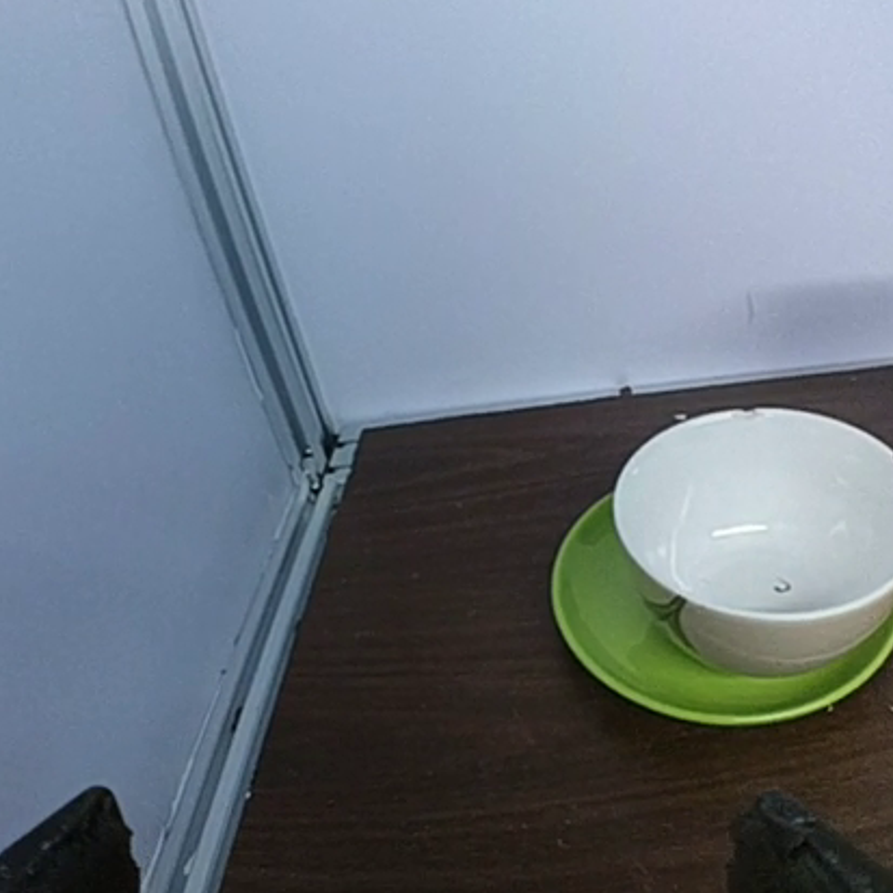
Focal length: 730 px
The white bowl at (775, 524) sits 10 inches from the gripper's fingertips.
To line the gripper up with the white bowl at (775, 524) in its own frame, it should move 6 inches to the right and 2 inches down.
